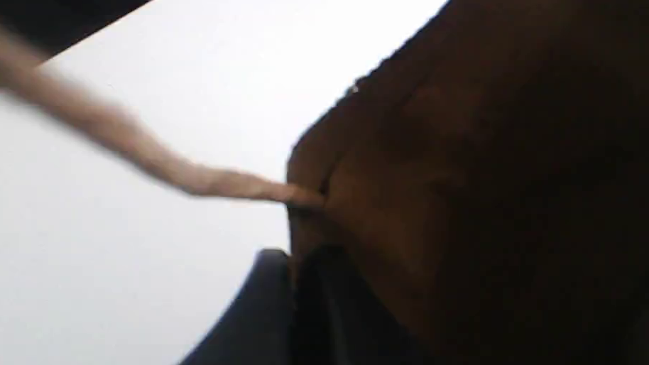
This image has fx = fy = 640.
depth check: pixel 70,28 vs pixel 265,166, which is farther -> pixel 70,28
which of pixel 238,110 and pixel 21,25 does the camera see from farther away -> pixel 21,25
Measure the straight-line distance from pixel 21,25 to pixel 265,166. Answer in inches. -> about 34.3 inches
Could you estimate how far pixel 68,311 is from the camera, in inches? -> about 13.3 inches
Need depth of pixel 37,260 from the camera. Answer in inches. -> about 13.6 inches
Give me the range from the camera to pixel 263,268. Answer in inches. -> about 4.2 inches
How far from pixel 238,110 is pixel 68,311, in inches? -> about 6.3 inches
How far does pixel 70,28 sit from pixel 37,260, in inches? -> about 33.8 inches
